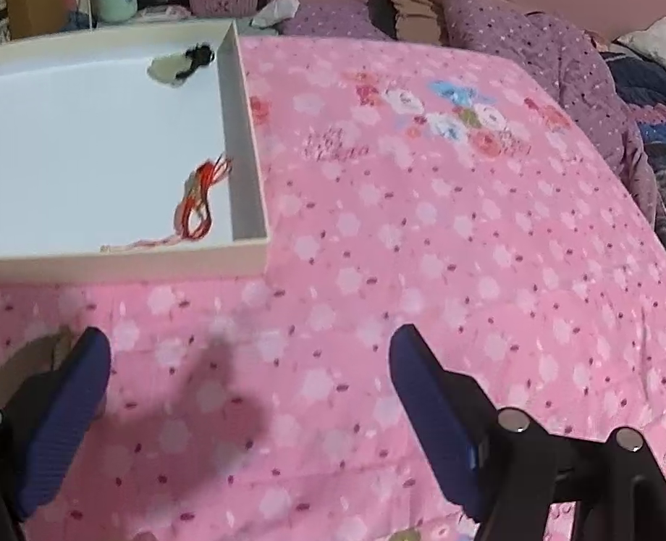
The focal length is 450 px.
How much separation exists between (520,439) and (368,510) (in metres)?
0.14

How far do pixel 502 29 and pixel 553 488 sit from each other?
0.99m

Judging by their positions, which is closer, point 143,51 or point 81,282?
point 81,282

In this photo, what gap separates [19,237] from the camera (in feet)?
0.75

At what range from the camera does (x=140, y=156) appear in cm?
28.3

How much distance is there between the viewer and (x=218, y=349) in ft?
0.73

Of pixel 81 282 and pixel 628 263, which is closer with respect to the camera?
pixel 81 282

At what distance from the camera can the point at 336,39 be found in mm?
411

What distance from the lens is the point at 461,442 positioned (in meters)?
0.08

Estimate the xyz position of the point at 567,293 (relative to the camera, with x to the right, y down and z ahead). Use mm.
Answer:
(163, 21, 278)

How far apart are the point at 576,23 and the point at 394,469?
64.38 inches

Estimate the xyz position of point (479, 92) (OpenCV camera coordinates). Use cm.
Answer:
(15.0, -16.7, 39.7)

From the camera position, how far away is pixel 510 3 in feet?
3.58

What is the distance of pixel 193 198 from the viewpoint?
0.26 m

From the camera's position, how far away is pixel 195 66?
332mm

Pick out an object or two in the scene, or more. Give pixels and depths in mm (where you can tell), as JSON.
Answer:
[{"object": "red cord bracelet", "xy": [202, 200]}, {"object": "pale stone pendant", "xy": [177, 66], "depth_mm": 331}]

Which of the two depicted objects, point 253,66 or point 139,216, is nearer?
point 139,216

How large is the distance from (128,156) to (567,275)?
32.2cm
